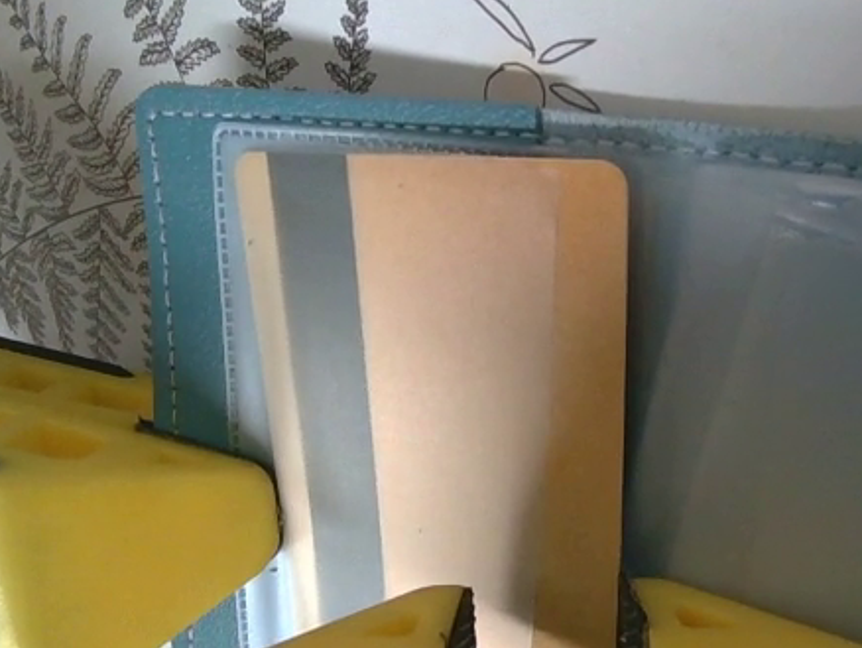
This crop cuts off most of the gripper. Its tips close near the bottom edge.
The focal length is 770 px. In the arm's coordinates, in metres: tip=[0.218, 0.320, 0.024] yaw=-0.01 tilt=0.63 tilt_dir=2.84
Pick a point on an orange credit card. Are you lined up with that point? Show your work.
Orange credit card: at (473, 365)
Spot straight below the gripper: (544, 617)
Gap right in the picture ≈ -0.008 m
Gap up in the picture ≈ 0.031 m
Picture right, in the arm's axes = (cos(yaw), sin(yaw)) = (cos(-0.01), sin(-0.01)) = (1.000, -0.010)
Picture up, in the arm's axes = (-sin(yaw), cos(yaw)) = (0.010, 1.000)
Move = gap right × picture right + gap up × picture up = -0.008 × (1.000, -0.010) + 0.031 × (0.010, 1.000) = (-0.008, 0.031) m
Target = tip + move = (0.218, 0.320) + (-0.008, 0.031) = (0.210, 0.351) m
Length of the move = √((-0.008)² + 0.031²) = 0.032 m
Lined up (within 0.02 m)? 0.032 ≥ 0.02, so no
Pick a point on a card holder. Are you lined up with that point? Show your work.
Card holder: at (178, 247)
Spot straight below the gripper: (544, 617)
Gap right in the picture ≈ -0.058 m
Gap up in the picture ≈ 0.041 m
Picture right, in the arm's axes = (cos(yaw), sin(yaw)) = (cos(-0.01), sin(-0.01)) = (1.000, -0.010)
Picture up, in the arm's axes = (-sin(yaw), cos(yaw)) = (0.010, 1.000)
Move = gap right × picture right + gap up × picture up = -0.058 × (1.000, -0.010) + 0.041 × (0.010, 1.000) = (-0.058, 0.042) m
Target = tip + move = (0.218, 0.320) + (-0.058, 0.042) = (0.160, 0.362) m
Length of the move = √((-0.058)² + 0.042²) = 0.072 m
Lined up (within 0.02 m)? 0.072 ≥ 0.02, so no
